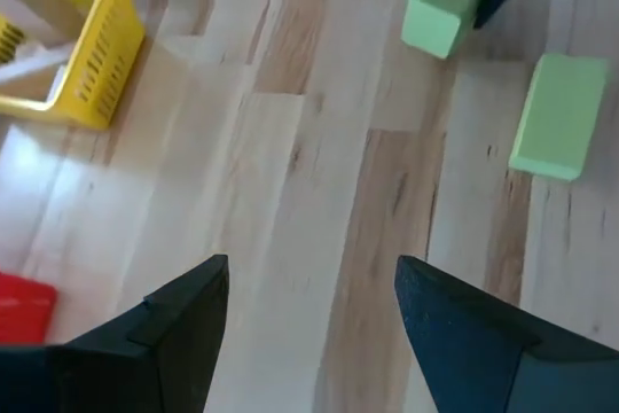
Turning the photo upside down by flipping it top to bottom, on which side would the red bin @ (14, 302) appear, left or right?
left
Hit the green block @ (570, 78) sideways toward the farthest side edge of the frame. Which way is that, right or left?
left
